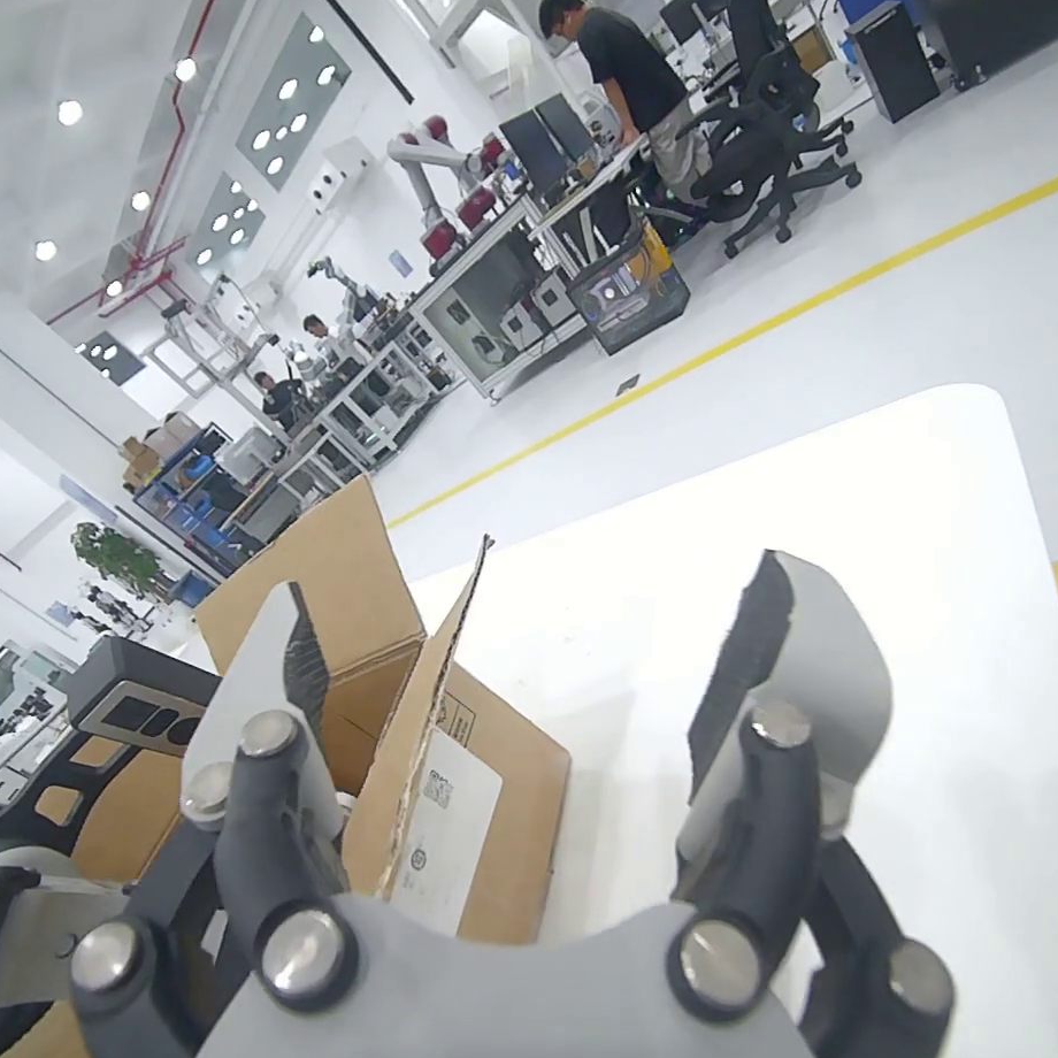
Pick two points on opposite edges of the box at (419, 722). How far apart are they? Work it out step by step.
Physical size ≈ 32.5 cm
Edge pixels: (296, 522), (540, 916)
Size in pixels = sqrt((540 - 296)^2 + (916 - 522)^2) = 463 px
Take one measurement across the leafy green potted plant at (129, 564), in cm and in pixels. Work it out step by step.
Physical size ≈ 97.0 cm
Edge pixels: (72, 535), (171, 585)
Size in pixels = sqrt((171 - 72)^2 + (585 - 535)^2) = 111 px
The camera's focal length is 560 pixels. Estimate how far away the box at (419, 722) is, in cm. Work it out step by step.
Depth = focal length * physical size / size in pixels = 560 * 32.5 / 463 = 39.3 cm
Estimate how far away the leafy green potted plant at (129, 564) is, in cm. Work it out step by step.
Depth = focal length * physical size / size in pixels = 560 * 97.0 / 111 = 489.4 cm
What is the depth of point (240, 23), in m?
4.38
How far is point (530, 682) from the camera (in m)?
0.53
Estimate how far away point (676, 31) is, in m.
3.47
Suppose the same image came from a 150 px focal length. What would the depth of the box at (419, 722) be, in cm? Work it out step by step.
Depth = focal length * physical size / size in pixels = 150 * 32.5 / 463 = 10.5 cm
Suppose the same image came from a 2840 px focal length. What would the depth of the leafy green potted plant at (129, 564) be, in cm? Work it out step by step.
Depth = focal length * physical size / size in pixels = 2840 * 97.0 / 111 = 2481.8 cm
